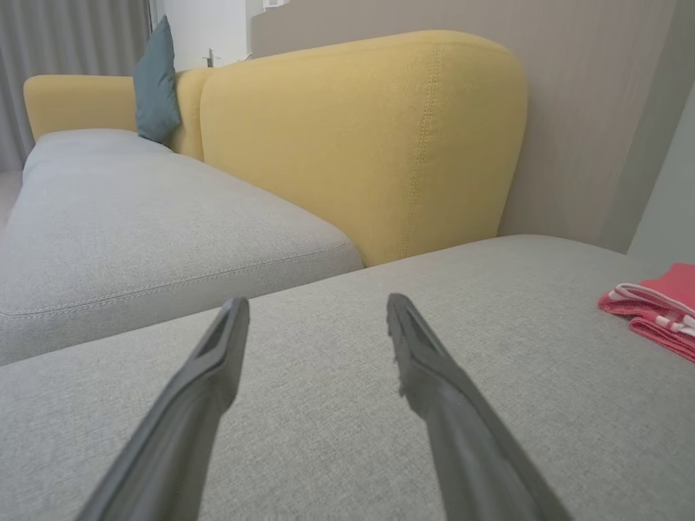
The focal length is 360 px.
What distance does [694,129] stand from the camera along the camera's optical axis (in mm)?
733

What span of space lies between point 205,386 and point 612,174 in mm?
776

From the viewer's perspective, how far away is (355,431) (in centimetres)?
19.6

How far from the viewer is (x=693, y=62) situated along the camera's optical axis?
2.197ft

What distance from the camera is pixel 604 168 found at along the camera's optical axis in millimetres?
654

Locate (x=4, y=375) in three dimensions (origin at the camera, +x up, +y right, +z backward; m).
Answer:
(-0.082, -0.246, -0.222)

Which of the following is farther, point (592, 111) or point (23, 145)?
point (23, 145)

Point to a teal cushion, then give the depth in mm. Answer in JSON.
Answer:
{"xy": [156, 83], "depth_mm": 1464}

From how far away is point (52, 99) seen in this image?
1.976 m

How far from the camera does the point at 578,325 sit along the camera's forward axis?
1.059 ft

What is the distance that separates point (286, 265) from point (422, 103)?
32.7cm

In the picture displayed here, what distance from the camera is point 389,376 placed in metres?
0.240

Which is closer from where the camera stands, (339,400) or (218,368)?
(218,368)

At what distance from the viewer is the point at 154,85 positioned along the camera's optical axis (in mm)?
1471

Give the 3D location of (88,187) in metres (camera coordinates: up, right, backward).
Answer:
(0.164, -0.569, -0.729)

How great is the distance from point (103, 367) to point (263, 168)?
0.807 meters

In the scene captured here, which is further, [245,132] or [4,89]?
[4,89]

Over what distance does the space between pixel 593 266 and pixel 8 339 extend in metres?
0.706
